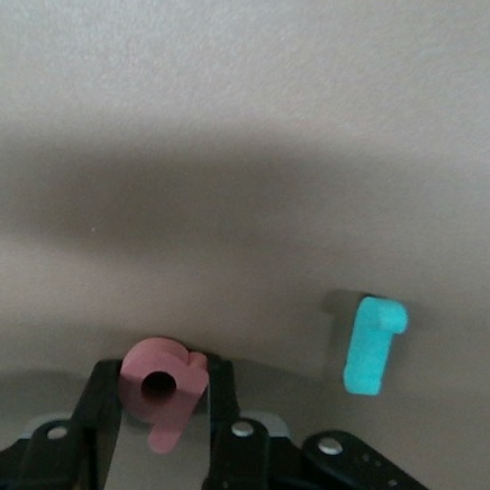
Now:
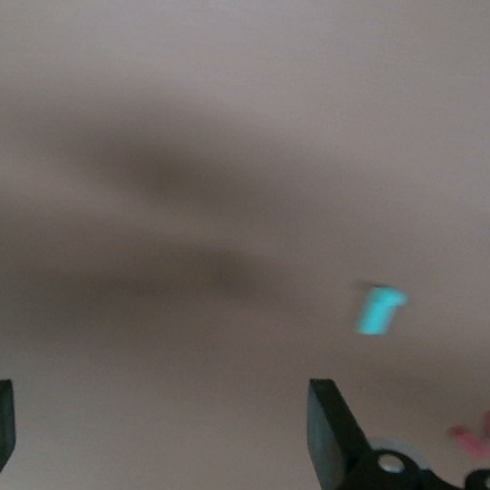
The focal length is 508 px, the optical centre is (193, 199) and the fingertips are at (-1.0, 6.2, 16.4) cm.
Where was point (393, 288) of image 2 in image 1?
[389, 301]
